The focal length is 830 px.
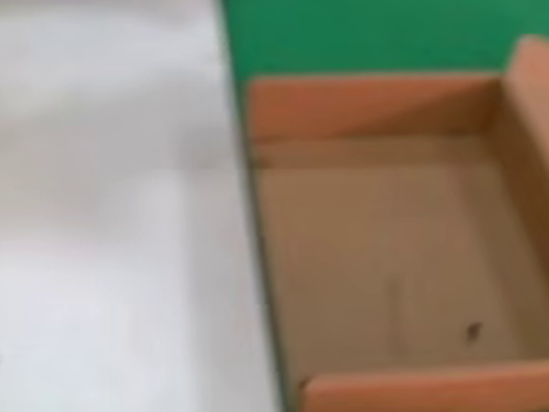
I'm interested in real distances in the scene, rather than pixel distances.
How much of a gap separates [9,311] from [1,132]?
6.00 inches

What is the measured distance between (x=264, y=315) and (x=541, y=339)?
0.545 ft

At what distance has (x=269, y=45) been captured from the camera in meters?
0.67

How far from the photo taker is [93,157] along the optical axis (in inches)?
22.26

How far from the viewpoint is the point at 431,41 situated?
0.69 m

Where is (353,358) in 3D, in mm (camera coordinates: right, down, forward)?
(45, 86, 463)

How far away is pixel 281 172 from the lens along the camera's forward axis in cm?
56.7

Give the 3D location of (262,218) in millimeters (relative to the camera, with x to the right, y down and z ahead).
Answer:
(-6, 9, 527)

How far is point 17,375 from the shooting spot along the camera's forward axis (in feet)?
1.45

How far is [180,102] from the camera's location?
613 mm

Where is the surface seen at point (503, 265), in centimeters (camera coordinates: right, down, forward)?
(14.7, 3.8, 51.9)

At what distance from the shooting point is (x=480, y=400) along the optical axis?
16.30 inches

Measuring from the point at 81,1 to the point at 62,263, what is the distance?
0.28 metres

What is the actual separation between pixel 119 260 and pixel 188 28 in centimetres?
24.8

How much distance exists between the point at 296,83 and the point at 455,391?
0.792 feet

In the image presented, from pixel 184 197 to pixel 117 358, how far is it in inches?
5.07

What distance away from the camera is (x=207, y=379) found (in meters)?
0.45

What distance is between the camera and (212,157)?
575 millimetres
